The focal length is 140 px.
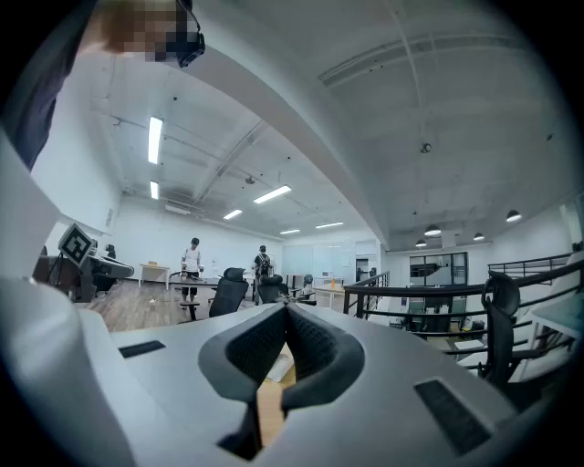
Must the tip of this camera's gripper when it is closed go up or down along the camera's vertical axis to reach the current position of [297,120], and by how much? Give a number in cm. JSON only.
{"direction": "up", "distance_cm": 83.8}

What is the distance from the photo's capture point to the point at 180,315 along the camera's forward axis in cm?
226.8

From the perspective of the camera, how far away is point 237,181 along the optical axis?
397.4 cm

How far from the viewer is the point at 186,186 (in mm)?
3724

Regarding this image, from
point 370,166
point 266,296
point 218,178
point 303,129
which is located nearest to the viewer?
point 303,129

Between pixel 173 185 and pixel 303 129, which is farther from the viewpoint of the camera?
pixel 173 185

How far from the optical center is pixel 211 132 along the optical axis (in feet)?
6.70

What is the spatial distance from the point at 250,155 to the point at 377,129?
9.154ft

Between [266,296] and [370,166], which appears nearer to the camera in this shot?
[266,296]

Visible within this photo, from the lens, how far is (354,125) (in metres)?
1.96

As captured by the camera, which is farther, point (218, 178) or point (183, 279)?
point (218, 178)

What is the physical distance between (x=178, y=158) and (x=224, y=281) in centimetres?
320.9

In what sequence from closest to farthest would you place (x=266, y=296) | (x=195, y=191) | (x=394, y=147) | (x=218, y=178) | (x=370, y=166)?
(x=266, y=296) → (x=394, y=147) → (x=370, y=166) → (x=218, y=178) → (x=195, y=191)

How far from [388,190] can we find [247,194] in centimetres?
478.7

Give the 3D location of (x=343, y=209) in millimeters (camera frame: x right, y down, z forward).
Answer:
(2362, -1099, 5705)

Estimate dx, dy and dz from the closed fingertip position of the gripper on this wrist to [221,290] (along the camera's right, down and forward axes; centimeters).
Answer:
(-86.4, 66.5, 146.8)

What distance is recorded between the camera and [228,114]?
174.0 cm

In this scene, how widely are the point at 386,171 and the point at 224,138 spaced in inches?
152.54

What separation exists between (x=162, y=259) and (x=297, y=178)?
18.180 feet

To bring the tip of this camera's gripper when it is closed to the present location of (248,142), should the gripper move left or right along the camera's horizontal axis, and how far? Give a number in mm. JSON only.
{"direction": "left", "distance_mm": 797}

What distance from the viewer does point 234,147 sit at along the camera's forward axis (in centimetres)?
244.7

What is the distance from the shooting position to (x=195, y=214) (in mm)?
4785

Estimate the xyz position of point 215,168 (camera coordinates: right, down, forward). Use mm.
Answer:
(-1851, -1664, 3006)

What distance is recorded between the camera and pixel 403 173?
286.0 cm

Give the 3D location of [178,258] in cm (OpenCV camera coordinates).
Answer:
(-424.2, 92.4, 435.6)

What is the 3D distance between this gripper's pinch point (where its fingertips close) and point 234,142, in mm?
3119

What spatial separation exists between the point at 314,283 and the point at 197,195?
19.284 ft
